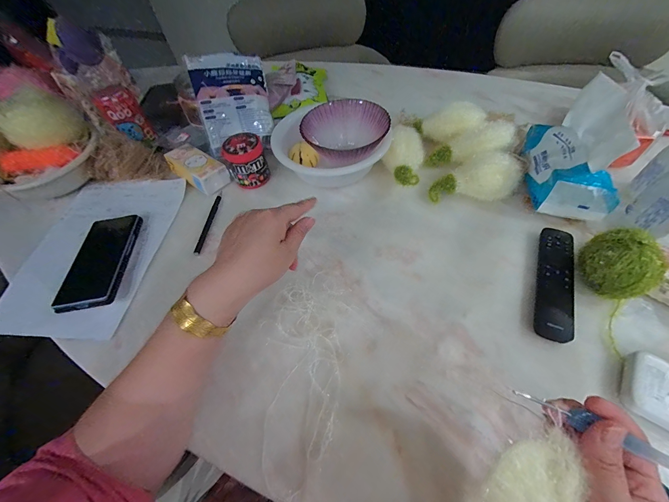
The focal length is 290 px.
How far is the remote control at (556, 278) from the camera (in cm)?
38.5
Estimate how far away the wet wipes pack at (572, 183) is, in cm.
45.5
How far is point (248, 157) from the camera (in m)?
0.484
